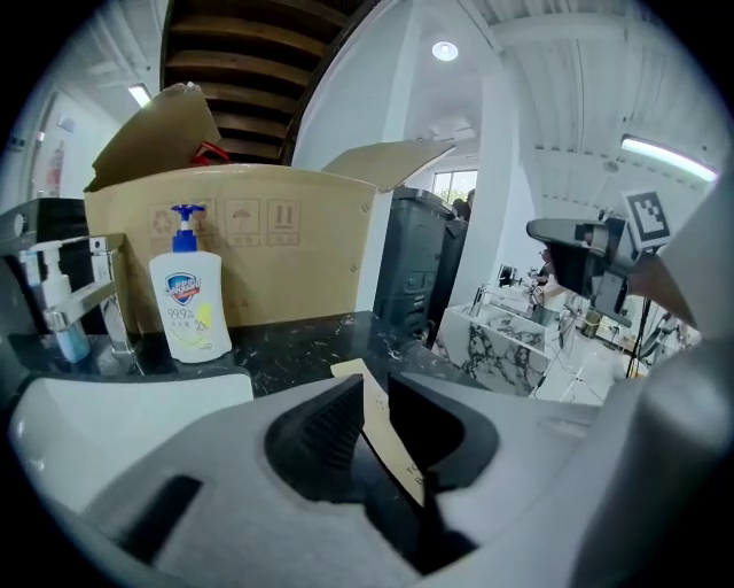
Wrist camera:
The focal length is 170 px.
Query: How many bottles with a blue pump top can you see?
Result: One
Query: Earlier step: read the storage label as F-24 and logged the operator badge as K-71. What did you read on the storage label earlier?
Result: F-24
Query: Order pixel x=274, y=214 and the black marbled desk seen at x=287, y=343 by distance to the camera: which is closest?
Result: Pixel x=274, y=214.
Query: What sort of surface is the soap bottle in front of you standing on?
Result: A black marbled countertop
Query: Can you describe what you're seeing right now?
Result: A white soap bottle with a blue pump stands beside a sink in front of an open cardboard box, with a gripper in the foreground and a bright white room behind.
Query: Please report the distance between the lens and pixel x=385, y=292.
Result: 0.953 m.
